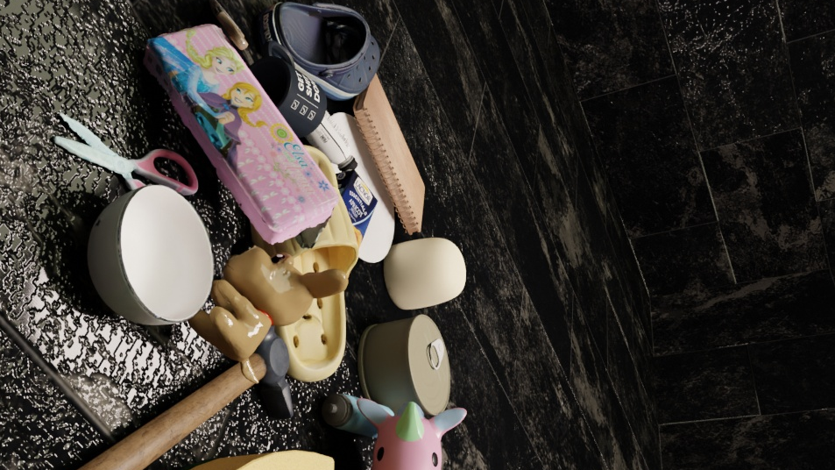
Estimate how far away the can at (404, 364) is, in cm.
104.2
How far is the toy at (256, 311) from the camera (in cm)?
71.5
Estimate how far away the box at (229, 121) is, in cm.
77.4
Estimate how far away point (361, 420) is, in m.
0.920
